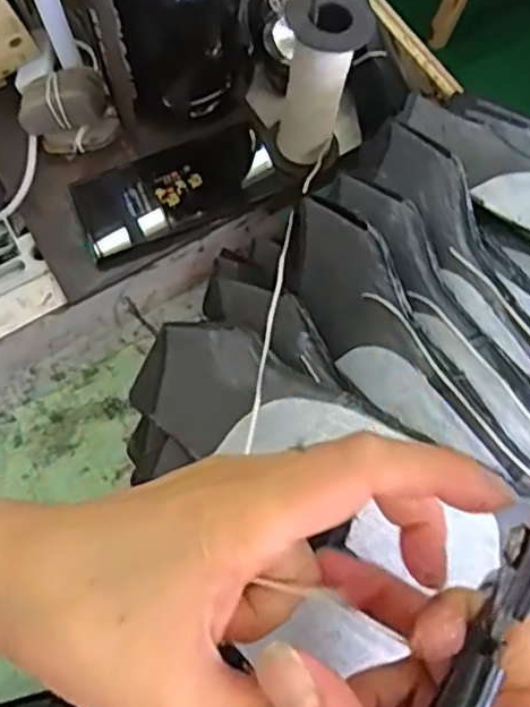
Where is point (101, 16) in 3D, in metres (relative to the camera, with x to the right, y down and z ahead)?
(-0.110, -0.226, 0.467)

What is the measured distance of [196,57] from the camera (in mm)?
539

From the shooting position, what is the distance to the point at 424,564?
23.3 cm

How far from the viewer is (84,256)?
549 mm

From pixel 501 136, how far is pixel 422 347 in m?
0.186

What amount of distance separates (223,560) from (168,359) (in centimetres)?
25.3

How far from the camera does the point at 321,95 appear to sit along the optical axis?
0.497 meters

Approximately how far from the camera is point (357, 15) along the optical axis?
455 mm

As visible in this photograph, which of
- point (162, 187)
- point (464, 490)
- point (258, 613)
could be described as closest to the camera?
point (464, 490)

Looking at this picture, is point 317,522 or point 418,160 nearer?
point 317,522

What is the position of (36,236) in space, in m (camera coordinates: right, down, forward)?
(-0.176, -0.091, 0.559)

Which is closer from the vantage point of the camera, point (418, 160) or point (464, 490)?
point (464, 490)

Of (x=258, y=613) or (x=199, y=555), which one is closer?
(x=199, y=555)

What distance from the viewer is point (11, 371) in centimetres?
55.8

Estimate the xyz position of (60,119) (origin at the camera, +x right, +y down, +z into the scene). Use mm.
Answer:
(-157, -179, 545)

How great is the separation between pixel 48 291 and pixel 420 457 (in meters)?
0.410

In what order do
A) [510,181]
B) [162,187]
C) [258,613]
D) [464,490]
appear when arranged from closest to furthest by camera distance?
1. [464,490]
2. [258,613]
3. [510,181]
4. [162,187]

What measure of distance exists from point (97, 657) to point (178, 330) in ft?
0.863

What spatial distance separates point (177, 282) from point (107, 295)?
0.056m

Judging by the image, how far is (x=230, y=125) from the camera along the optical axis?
0.577m

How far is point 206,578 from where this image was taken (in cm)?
20.6

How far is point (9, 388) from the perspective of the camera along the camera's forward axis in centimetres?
55.8

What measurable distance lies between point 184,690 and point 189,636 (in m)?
0.014
